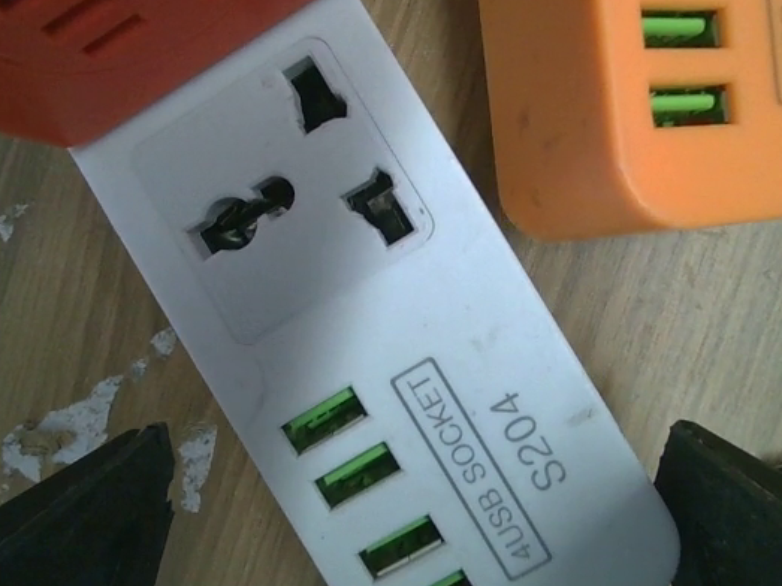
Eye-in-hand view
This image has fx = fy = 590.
How far off is the white power strip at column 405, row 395 from the hand's fingertips (inches)? Use a full sentence.
Answer: The distance from the fingertips to the white power strip is 0.7in.
